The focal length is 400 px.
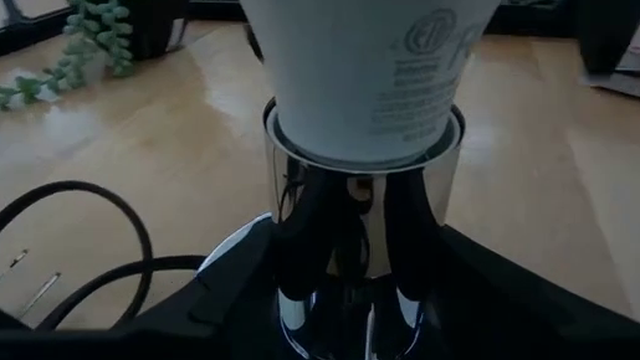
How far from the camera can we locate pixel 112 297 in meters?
0.163

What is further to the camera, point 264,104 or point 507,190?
point 264,104

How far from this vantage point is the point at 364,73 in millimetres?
65

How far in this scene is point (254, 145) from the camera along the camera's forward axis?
0.797 ft

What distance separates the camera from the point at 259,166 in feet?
0.745

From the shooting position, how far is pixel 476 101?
0.853ft

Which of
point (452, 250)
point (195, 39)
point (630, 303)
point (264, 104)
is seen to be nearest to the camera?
point (452, 250)

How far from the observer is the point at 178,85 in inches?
12.08

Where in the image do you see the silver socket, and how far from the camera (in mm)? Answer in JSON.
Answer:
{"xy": [349, 212], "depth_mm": 80}

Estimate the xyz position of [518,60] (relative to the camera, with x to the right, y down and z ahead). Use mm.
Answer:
(155, -94, 312)

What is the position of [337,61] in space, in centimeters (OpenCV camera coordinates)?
(0.3, -1.9, 6.4)

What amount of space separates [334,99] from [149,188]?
172mm

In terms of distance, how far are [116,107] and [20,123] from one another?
6.2 cm

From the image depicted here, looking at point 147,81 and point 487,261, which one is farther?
point 147,81

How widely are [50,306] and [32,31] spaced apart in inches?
14.33

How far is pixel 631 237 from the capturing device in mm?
165

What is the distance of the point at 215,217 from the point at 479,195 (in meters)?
0.124

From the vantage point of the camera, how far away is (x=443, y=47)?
0.211 feet
